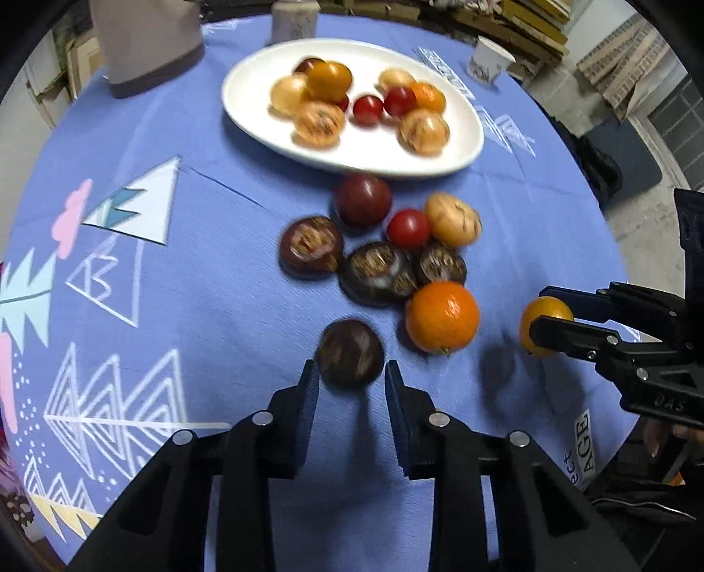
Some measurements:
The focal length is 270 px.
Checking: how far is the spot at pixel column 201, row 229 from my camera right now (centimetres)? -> Approximately 16.6 centimetres
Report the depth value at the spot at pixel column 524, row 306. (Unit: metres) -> Approximately 0.205 metres
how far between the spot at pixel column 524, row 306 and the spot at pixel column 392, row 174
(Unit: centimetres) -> Approximately 15.9 centimetres
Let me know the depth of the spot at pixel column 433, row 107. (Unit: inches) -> Approximately 8.0 inches
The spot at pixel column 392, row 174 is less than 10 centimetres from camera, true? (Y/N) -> N
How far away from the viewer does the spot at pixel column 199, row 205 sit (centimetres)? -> Approximately 17.0 centimetres
